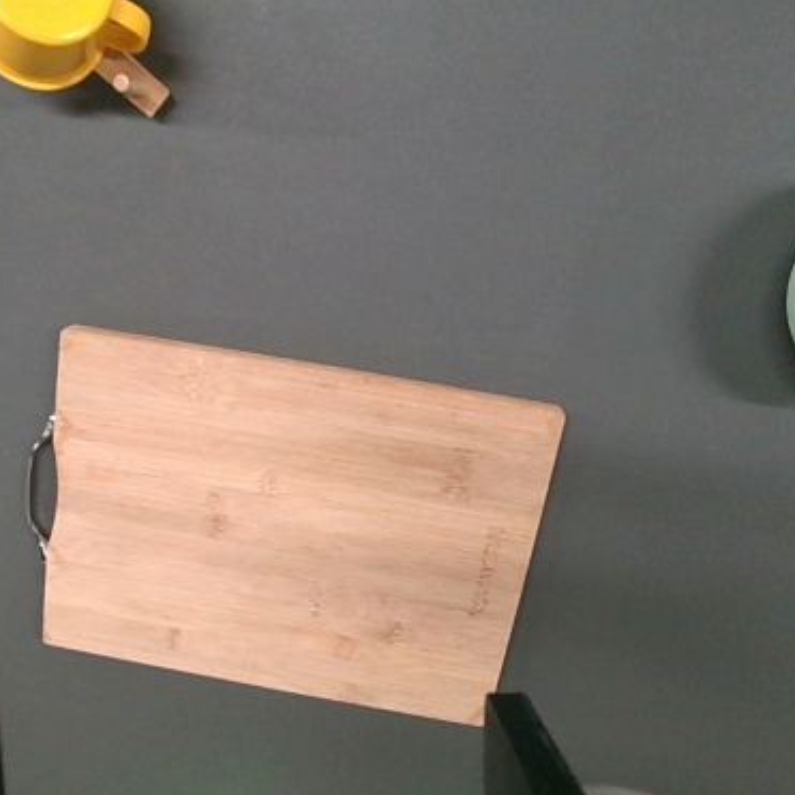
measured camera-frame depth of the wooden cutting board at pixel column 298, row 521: 0.565 metres
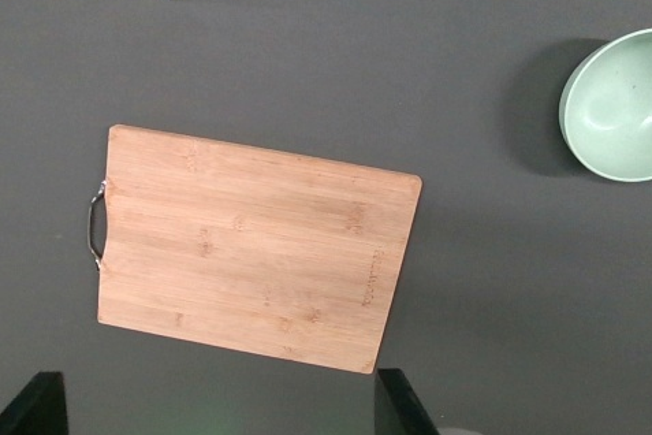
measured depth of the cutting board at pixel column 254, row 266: 0.588 metres
